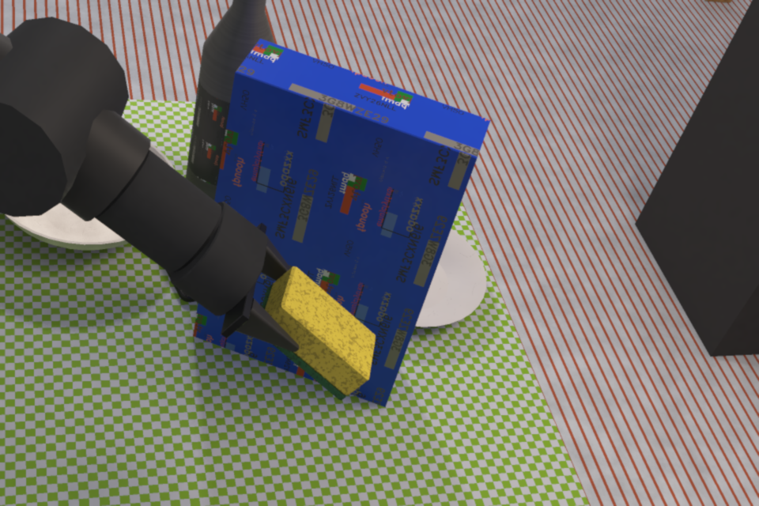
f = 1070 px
Give me the depth of the sponge @ column 321, row 334. Measure in m. Tell me briefly.
Answer:
0.78 m.
Is it the case that the spot at column 637, row 227 lies farther from the camera than the box @ column 344, row 193? True or false?
Answer:
true
What's the camera's distance to the spot at column 599, row 22 (m)? Tell me briefly.
Answer:
3.18 m from the camera.
Can you tell how far the spot at column 217, row 160 is from the camera (m)? Answer in a sentence.
Answer:
That's 1.12 m.
Depth of the spot at column 217, row 447 from the viewer (m)? Tell me briefly.
Answer:
0.95 m.
How far off is the spot at column 692, row 245 from whoever took this picture (m)? Answer in a sentence.
Answer:
I'd estimate 2.29 m.
